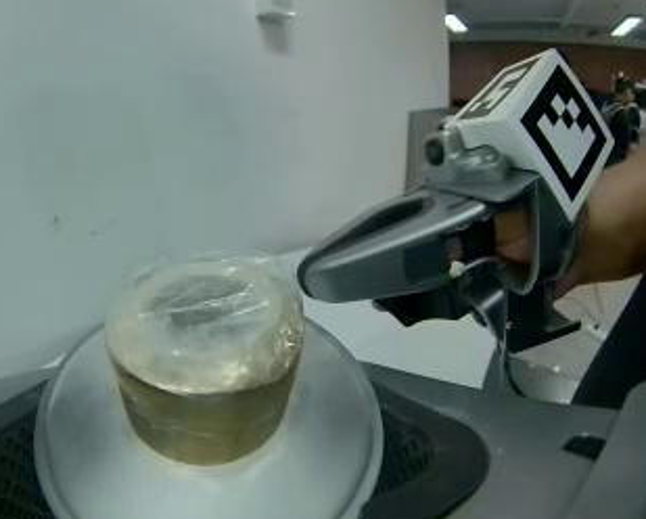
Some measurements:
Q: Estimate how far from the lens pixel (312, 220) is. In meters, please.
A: 0.948
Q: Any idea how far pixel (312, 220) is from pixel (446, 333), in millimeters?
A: 510
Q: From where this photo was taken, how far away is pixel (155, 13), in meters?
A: 0.367
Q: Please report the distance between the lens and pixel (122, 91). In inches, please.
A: 14.4
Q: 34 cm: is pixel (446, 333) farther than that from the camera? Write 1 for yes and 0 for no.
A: 1
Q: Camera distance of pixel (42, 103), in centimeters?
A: 27.0
